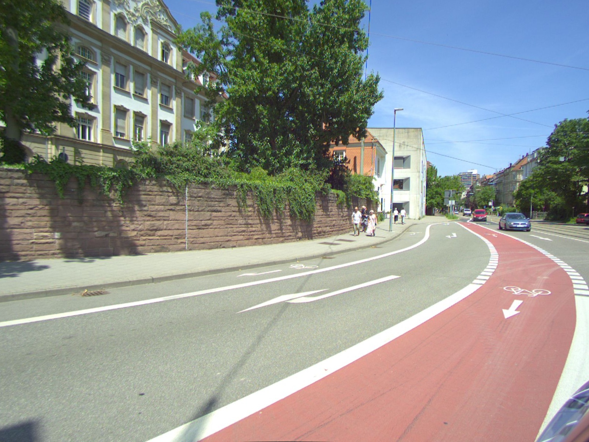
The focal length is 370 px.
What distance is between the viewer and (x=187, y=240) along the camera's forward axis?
12.4 metres

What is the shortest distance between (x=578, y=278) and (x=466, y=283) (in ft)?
9.50

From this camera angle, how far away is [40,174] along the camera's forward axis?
31.7 feet

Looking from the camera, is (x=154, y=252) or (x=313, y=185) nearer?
(x=154, y=252)

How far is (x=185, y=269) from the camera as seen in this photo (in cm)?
917

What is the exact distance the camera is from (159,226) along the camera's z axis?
11685 mm

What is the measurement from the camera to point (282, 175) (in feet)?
62.1

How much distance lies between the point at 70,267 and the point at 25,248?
190 cm

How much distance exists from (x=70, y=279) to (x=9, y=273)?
1540 mm

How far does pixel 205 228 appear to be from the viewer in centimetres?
1291

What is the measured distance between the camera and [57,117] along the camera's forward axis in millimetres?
9776

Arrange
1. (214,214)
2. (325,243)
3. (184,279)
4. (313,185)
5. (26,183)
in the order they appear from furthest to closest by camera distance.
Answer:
(313,185) > (325,243) > (214,214) > (26,183) > (184,279)

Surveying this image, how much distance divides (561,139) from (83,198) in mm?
68576

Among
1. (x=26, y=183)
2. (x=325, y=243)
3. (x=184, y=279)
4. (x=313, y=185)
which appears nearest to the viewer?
(x=184, y=279)

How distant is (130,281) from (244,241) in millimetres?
6592

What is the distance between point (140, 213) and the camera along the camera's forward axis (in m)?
11.3

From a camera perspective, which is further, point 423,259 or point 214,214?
point 214,214

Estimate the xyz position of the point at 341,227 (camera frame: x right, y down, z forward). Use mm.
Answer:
(2783, 369, 21865)

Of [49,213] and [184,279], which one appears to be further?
[49,213]

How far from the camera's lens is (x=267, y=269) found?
992 centimetres

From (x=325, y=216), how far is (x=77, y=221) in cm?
1198

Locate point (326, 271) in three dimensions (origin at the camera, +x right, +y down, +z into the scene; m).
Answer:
(0.83, 1.27, 9.57)

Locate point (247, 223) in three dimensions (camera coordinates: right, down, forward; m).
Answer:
(-1.85, 0.10, 14.26)
